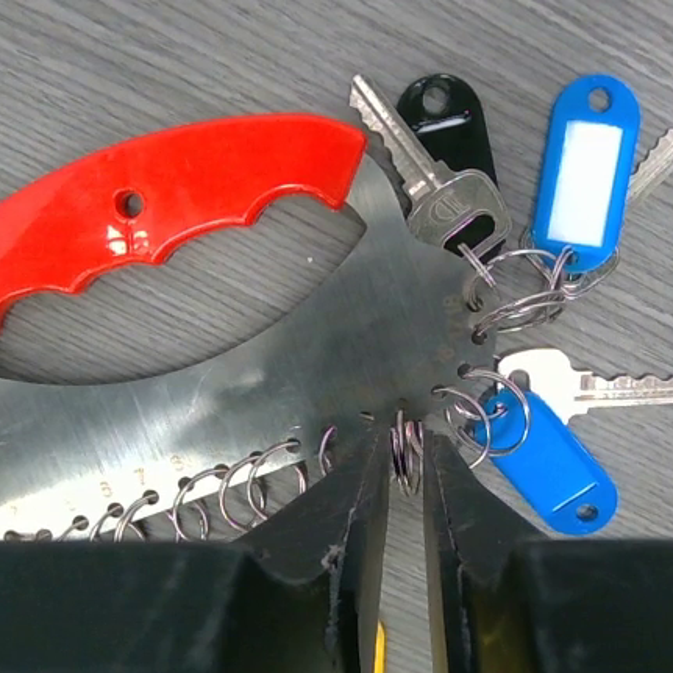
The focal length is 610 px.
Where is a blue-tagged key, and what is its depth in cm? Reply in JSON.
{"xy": [591, 147], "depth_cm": 15.2}
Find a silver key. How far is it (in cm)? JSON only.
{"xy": [448, 199], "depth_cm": 15.3}
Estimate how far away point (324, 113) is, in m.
0.151
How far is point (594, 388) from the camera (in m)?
0.165
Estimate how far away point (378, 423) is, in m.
0.162
